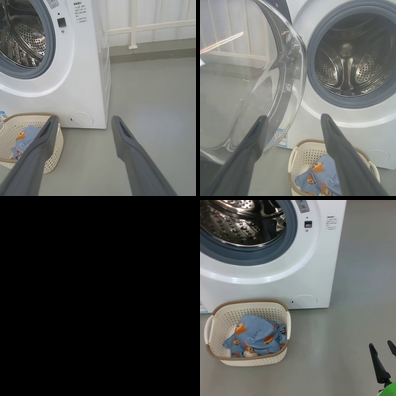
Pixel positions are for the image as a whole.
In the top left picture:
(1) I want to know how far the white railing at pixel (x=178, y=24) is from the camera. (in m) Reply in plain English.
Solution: Roughly 1.069 m.
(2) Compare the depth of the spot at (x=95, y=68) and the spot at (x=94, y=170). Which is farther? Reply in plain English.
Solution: The farther one is the spot at (x=94, y=170).
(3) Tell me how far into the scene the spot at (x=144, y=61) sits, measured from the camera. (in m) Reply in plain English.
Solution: Looks like 1.181 m.
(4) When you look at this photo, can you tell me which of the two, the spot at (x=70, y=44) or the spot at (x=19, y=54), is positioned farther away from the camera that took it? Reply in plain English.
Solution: The spot at (x=19, y=54) lies farther out.
